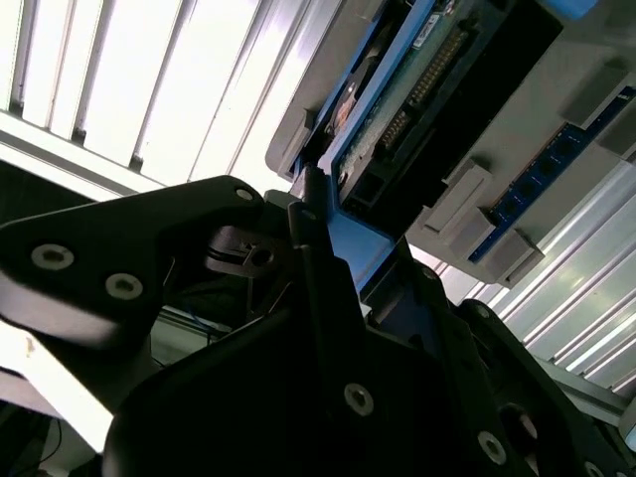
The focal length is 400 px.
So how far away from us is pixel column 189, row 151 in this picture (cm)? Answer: Approx. 26.8 centimetres.
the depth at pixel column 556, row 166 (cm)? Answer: Approx. 23.9 centimetres.
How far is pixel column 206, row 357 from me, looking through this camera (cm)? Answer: Approx. 7.1 centimetres.
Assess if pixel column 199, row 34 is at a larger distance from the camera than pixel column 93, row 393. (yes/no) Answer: Yes.
